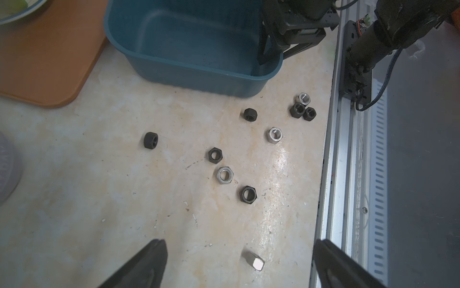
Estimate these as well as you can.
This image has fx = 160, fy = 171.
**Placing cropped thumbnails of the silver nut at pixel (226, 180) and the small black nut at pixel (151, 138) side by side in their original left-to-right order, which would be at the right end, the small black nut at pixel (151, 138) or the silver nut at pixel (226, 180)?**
The silver nut.

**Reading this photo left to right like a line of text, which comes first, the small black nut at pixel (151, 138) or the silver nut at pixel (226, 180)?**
The small black nut.

